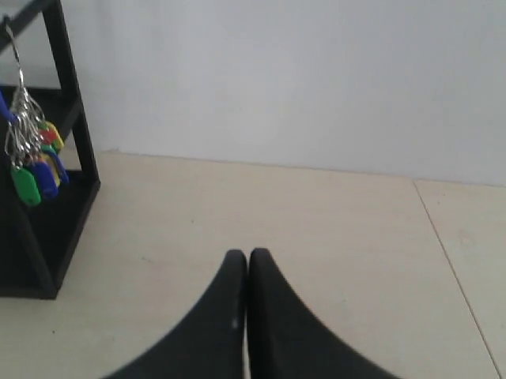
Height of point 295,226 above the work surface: 0 inches
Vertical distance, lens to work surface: 20 inches
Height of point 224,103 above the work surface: 5 inches
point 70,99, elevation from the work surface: 7 inches
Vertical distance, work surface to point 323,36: 11 inches
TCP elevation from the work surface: 16 inches
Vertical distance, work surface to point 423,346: 0 inches
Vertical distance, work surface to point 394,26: 12 inches
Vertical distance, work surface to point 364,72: 9 inches
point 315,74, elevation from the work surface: 8 inches
